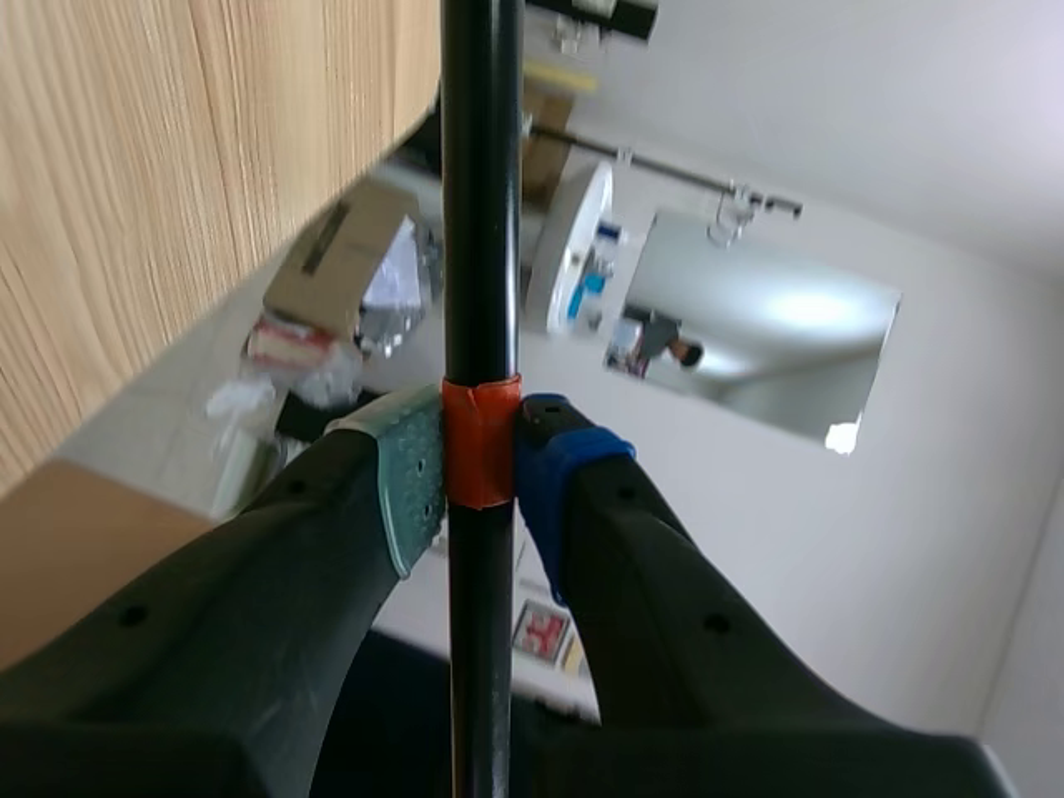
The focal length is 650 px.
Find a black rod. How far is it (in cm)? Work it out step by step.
Pixel: (479, 200)
Edge pixels: (443, 399), (517, 399)
Apparent span = 517 - 443 = 74 px
Physical span: about 1.3 cm
Depth = focal length * physical span / apparent span = 650 * 1.3 / 74 = 11.4 cm
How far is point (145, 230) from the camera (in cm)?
22.7
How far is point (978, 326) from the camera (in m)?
2.219
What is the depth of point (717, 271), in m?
2.287
